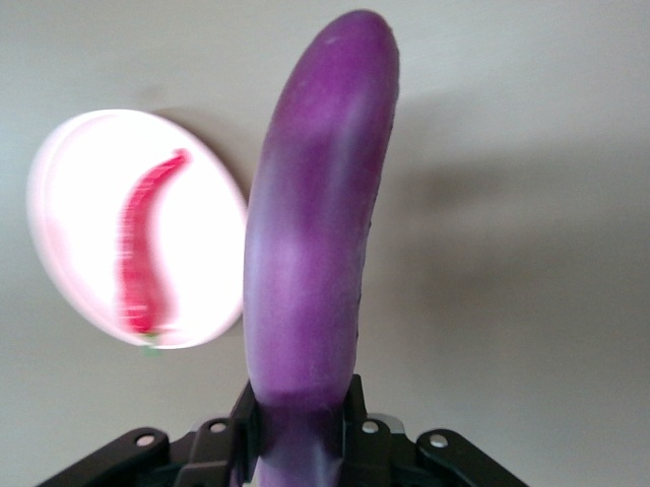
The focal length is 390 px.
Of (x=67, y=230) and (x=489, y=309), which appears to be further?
(x=67, y=230)

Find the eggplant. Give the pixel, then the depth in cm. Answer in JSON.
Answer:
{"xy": [316, 233], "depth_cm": 10.3}

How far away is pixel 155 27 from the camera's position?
0.896ft

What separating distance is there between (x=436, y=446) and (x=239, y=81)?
0.254m

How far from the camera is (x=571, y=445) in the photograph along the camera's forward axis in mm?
307

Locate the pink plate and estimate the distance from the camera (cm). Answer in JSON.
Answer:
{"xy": [72, 194], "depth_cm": 32.7}

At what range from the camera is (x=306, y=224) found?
0.102 metres

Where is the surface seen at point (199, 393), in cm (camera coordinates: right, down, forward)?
(-12.7, 14.4, 38.7)

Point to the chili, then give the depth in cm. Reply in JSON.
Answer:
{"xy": [148, 255], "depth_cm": 33.5}

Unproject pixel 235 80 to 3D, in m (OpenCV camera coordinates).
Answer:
(-0.065, -0.116, 0.273)

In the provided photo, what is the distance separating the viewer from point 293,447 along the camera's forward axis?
0.121 metres

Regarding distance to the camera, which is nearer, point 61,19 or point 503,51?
point 503,51

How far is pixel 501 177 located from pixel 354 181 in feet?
0.607

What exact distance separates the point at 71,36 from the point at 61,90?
43mm

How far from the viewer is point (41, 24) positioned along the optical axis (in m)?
0.294

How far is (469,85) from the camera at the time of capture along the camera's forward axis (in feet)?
0.782

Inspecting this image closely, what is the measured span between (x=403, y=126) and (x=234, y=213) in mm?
138

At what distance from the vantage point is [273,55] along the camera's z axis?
0.260 metres

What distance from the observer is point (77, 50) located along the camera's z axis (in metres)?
0.294

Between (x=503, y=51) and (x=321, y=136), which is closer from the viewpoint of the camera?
(x=321, y=136)
